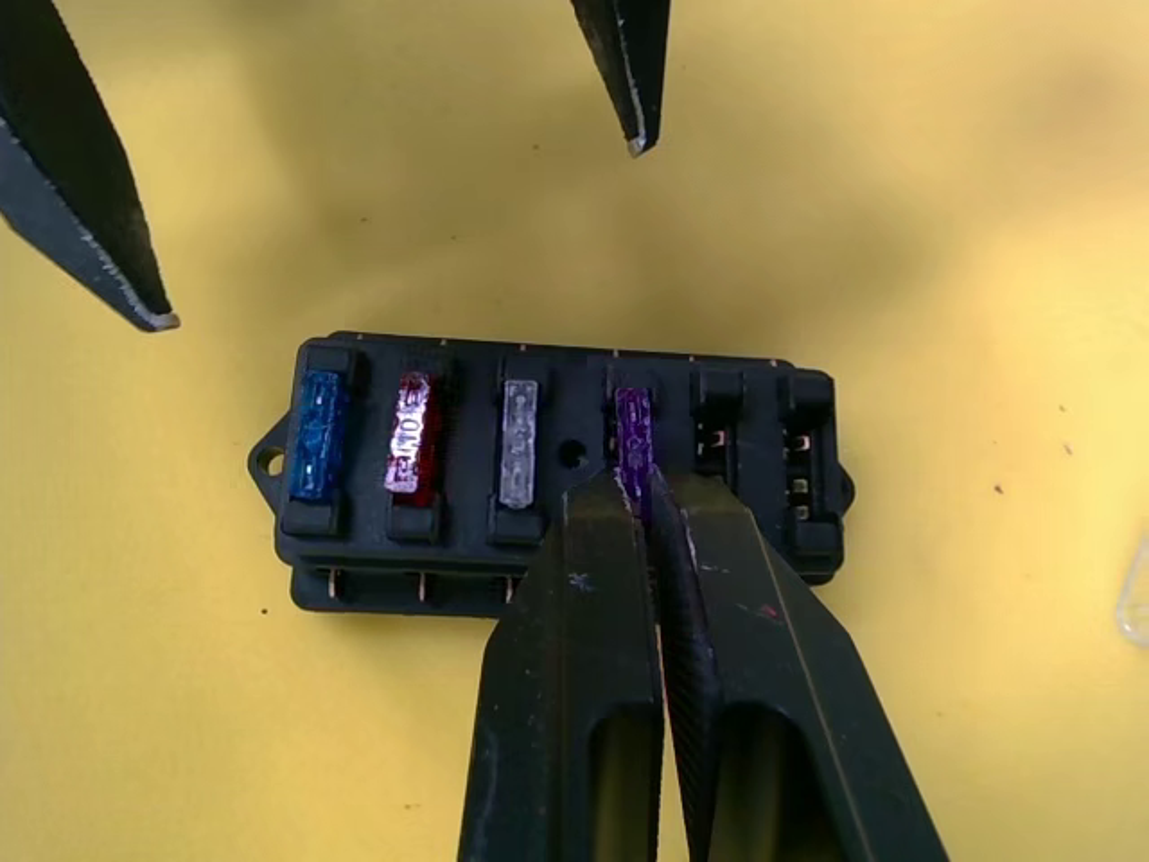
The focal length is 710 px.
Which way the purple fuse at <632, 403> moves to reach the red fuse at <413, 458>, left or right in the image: left.
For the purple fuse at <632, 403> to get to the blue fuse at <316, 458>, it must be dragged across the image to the left.
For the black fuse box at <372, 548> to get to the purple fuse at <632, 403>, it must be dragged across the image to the right.
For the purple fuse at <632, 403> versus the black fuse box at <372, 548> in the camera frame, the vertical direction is up.
